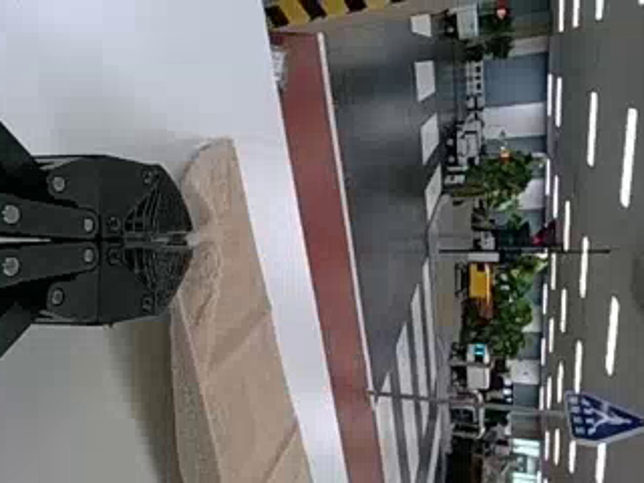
Input: Measure how much further back point (184, 363) is relative to point (61, 421). In cm, please. Answer in a sentence.
Output: The distance from the camera to point (184, 363) exceeds that to point (61, 421) by 7cm.
Input: Can you tell if point (190, 91) is more than 69cm away from the camera?
Output: No.
Input: State how much farther from the camera point (618, 260) is than point (391, 341). In cm, please. Answer in a sentence.
Output: Point (618, 260) is farther from the camera than point (391, 341) by 140cm.
Input: Tell me how far into the scene point (604, 121) sits, measured from the camera. In cm, please. Answer in a sentence.
Output: Point (604, 121) sits 672cm from the camera.
